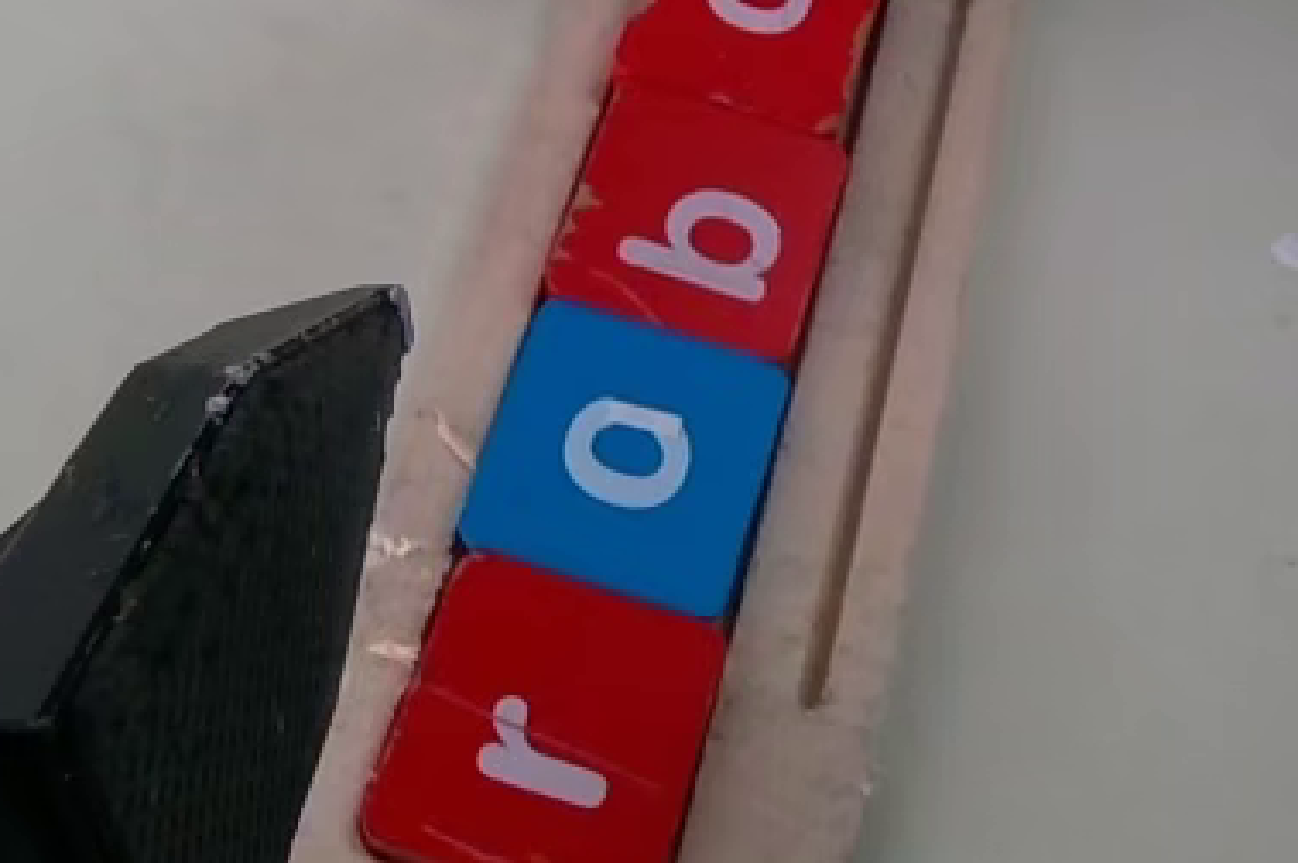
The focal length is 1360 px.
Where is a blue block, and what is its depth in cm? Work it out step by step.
Pixel: (631, 440)
Endpoints: (494, 417), (760, 497)
Size in the image = √((760 - 494)² + (497 - 417)²) = 278 px
Actual size ≈ 3.1 cm
Distance from the camera = focal length × actual size / size in the image = 1360 × 3.1 / 278 = 15.2 cm
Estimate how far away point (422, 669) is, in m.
0.14
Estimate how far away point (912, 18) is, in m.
0.18
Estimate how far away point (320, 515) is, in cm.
8.3
